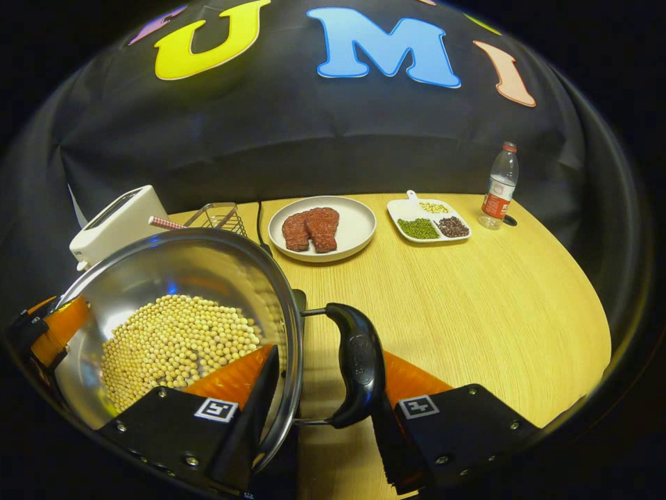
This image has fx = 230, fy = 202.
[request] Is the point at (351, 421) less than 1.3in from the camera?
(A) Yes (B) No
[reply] (B) No
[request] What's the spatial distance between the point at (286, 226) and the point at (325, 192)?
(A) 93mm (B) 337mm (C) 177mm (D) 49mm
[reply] (C) 177mm
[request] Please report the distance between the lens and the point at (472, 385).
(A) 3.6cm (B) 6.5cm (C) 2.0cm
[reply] (B) 6.5cm
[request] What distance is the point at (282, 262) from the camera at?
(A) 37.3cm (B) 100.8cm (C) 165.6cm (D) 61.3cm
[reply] (A) 37.3cm
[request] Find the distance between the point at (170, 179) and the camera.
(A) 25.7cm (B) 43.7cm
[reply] (B) 43.7cm
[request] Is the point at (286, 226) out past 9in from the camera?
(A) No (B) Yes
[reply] (B) Yes
